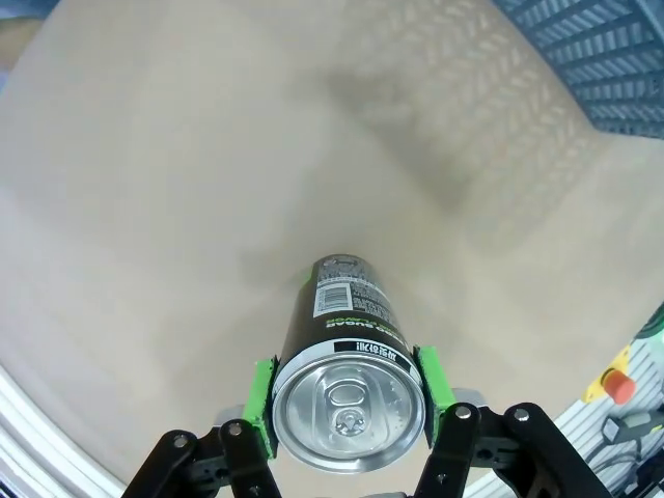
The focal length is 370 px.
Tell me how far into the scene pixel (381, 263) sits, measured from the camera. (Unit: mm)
261 millimeters, roughly.

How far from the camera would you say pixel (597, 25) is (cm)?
Looks like 14.3 centimeters.

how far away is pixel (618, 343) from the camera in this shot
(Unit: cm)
Pixel (618, 343) sits about 29.2 centimeters away.

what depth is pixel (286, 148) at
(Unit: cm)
Roughly 23.8 centimeters.

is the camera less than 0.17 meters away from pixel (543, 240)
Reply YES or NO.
NO

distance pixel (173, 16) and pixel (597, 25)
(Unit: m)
I'd say 0.275 meters.

